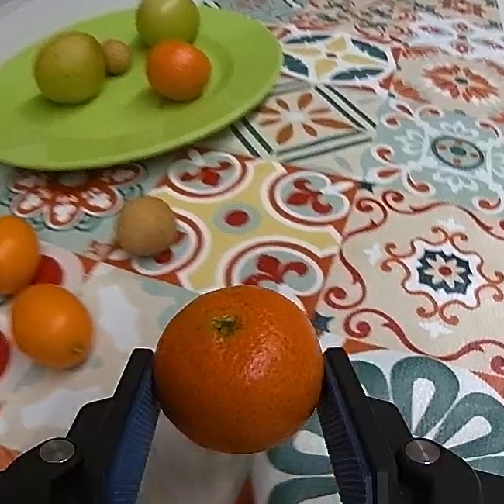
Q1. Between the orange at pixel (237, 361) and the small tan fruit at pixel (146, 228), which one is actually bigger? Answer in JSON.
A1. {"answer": "orange"}

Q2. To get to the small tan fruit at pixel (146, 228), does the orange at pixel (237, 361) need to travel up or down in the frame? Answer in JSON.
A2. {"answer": "up"}

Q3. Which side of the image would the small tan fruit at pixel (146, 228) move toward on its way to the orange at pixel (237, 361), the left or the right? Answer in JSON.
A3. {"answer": "right"}

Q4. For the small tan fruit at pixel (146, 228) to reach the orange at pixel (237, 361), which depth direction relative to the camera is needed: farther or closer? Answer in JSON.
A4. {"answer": "closer"}

